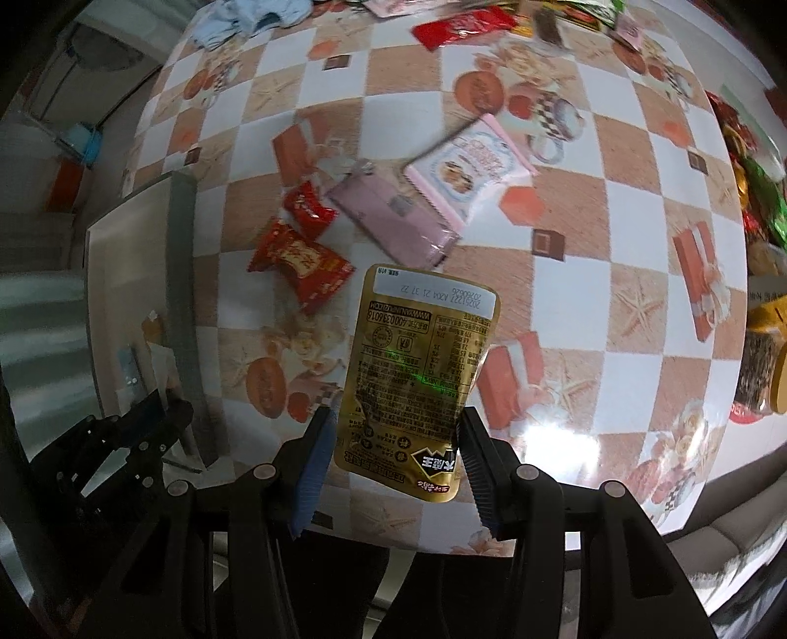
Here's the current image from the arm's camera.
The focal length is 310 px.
Operator: Swinging the camera right or left would put the checkered cloth at 627,360 closer to the centre of view. Which is it?
Robot: right
Operator: When handing tools across in bottom-to-top image order, which of the mauve packet at 408,231 or the gold bar wrapper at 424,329 passes over last?
Robot: the mauve packet
Operator: Is the claim 'the gold bar wrapper is nearer the camera than the red packet at 313,269' true?
Robot: yes
Operator: If the robot kept only the left half of the image, would the part of the checkered cloth at 627,360 still be visible?
Robot: no
Operator: To stretch a string straight from the camera to one object, which needs the shorter string, the mauve packet at 408,231 or the gold bar wrapper?
Robot: the gold bar wrapper
